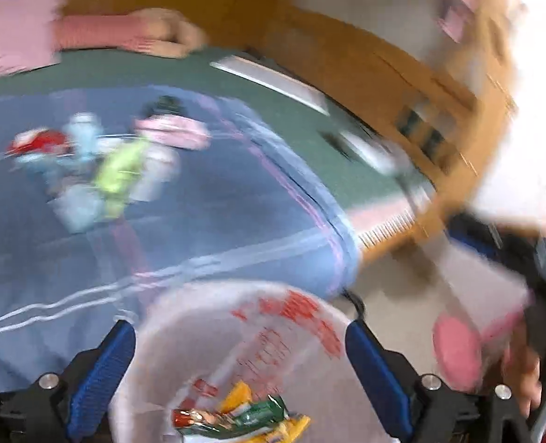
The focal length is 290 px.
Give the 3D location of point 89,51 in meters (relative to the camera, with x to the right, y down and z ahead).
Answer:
(-0.668, -0.680, 0.788)

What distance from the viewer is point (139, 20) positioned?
89.4 cm

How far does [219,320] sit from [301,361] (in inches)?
5.01

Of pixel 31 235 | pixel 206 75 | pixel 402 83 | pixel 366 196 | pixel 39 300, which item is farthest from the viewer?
pixel 402 83

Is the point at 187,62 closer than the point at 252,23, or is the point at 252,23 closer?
the point at 187,62

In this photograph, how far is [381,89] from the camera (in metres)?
1.241

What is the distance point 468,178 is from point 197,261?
77.0cm

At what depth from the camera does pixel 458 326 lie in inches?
45.92

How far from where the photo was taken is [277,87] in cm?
118.3

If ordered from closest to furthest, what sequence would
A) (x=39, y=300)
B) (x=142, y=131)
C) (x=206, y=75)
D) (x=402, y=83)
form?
(x=39, y=300)
(x=142, y=131)
(x=206, y=75)
(x=402, y=83)

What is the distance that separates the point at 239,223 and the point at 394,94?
3.897 ft

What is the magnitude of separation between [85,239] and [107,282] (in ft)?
0.222

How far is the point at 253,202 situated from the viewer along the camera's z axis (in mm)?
479

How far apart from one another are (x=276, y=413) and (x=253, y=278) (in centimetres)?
18.3

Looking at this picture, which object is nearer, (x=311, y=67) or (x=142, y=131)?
(x=142, y=131)

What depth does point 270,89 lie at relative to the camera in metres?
1.122

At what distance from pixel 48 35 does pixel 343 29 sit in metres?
1.388

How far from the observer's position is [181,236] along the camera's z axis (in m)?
0.355

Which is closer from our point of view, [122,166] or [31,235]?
[31,235]

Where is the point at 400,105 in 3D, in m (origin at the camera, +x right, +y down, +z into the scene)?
(0.619, -0.559, 1.199)

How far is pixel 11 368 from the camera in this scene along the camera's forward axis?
0.152 meters

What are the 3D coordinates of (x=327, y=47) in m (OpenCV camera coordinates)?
(0.333, -0.983, 1.388)

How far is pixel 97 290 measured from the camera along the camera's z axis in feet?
0.825
